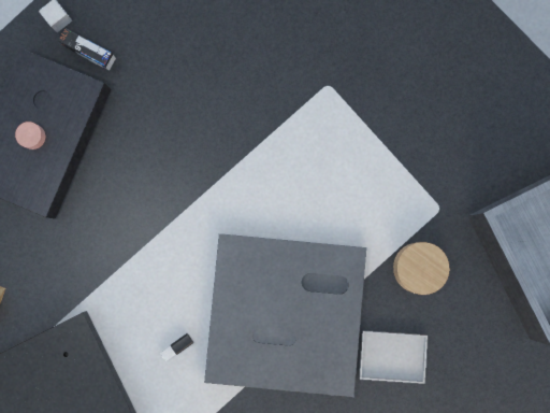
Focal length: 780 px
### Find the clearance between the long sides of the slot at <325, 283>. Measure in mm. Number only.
22

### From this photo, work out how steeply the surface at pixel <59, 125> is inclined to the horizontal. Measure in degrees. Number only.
0

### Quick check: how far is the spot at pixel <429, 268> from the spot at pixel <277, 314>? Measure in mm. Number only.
186

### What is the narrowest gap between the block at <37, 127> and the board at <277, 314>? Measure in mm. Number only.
192

